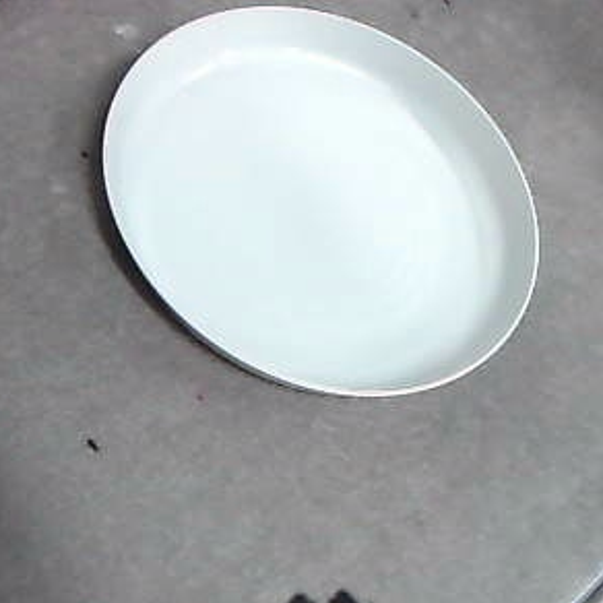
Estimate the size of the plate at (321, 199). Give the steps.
Actual size ≈ 18.8 cm
Opposite edges: (134, 64), (504, 342)
Apparent size = √((504 − 134)² + (342 − 64)²) = 463 px
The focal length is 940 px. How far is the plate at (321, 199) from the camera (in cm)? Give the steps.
Distance = focal length × actual size ÷ apparent size = 940 × 18.8 ÷ 463 = 38.2 cm
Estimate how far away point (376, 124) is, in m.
0.426
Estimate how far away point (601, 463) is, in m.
0.396
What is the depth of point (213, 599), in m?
0.320
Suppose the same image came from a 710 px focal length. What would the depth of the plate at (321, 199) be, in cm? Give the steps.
Distance = focal length × actual size ÷ apparent size = 710 × 18.8 ÷ 463 = 28.8 cm
